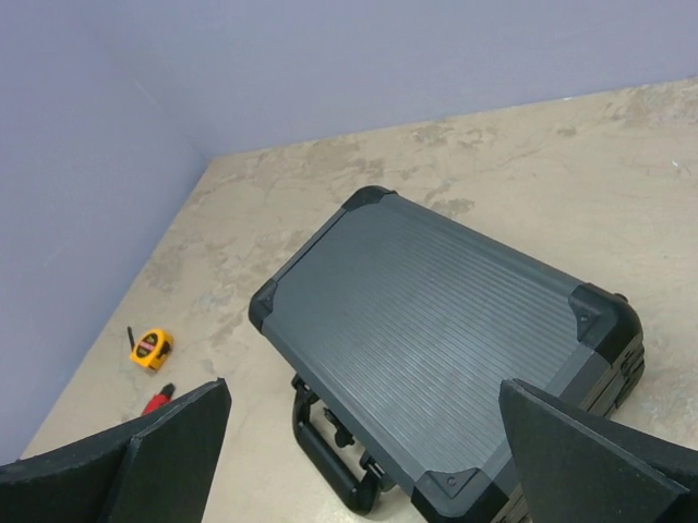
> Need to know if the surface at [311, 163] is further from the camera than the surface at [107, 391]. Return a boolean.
True
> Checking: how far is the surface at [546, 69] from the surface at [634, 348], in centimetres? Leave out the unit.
42.4
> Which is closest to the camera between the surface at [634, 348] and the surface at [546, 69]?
surface at [634, 348]
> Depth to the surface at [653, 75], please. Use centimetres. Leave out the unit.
56.2
